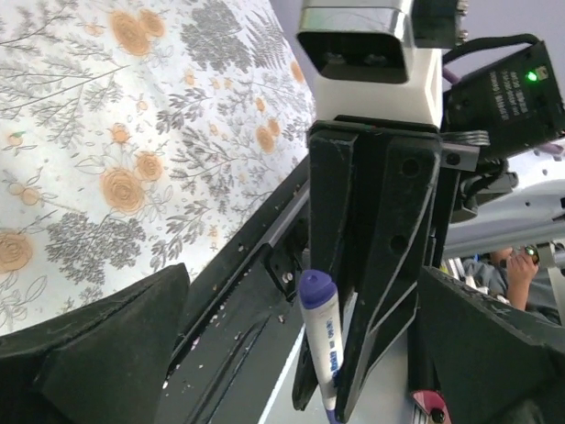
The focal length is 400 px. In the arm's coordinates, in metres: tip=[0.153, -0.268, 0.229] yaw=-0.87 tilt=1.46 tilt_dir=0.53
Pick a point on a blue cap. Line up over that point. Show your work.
Blue cap: pixel (316, 286)
Going straight down, the gripper lands at: (22, 341)
Offset right in the image ≈ -0.013 m, ignoring height (the point only appears right of the landing spot because of the viewpoint)
Offset up in the image ≈ -0.012 m, ignoring height (the point only appears above the landing spot because of the viewpoint)
Image right, in the arm's axes = (cos(yaw), sin(yaw)) = (cos(-0.87), sin(-0.87)) = (0.645, -0.764)
Image up, in the arm's axes = (-sin(yaw), cos(yaw)) = (0.764, 0.645)
Move = offset right × image right + offset up × image up = -0.013 × (0.645, -0.764) + (-0.012) × (0.764, 0.645) = (-0.018, 0.002) m
Goal = tip + move = (0.153, -0.268) + (-0.018, 0.002) = (0.135, -0.266) m
Distance to move = √((-0.018)² + 0.002²) = 0.018 m
Lined up before the move (within 0.02 m)? 0.018 < 0.02, so yes
